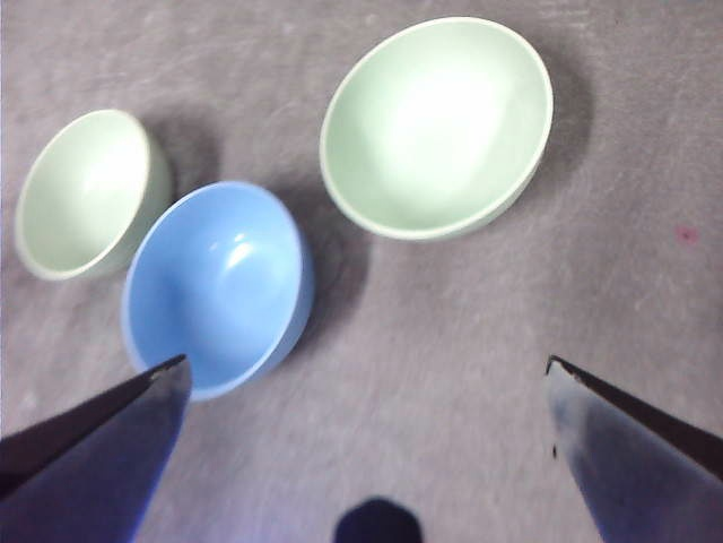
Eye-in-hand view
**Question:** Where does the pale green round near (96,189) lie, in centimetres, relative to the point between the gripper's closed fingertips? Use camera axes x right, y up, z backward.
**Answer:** [-23.7, 9.5, -31.1]

